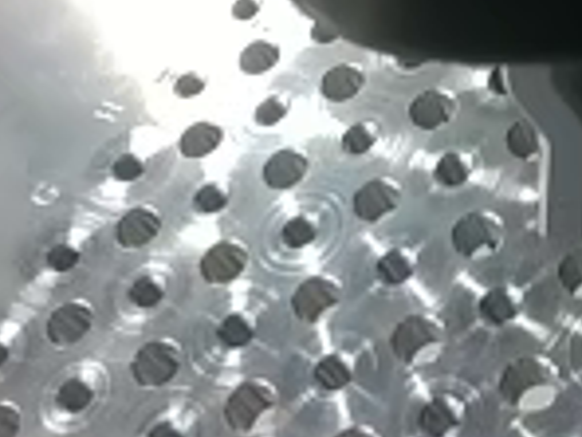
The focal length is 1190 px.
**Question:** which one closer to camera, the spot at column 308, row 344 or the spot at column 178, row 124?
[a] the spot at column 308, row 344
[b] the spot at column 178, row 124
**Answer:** [a] the spot at column 308, row 344

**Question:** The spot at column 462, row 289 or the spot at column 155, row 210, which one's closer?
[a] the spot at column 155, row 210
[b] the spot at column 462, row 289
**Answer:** [b] the spot at column 462, row 289

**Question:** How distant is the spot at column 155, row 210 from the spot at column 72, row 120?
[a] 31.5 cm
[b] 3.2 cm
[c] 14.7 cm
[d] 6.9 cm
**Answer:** [b] 3.2 cm

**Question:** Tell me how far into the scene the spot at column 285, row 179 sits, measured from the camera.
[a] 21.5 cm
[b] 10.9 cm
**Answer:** [a] 21.5 cm

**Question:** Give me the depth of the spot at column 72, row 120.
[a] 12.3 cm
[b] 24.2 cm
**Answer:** [b] 24.2 cm

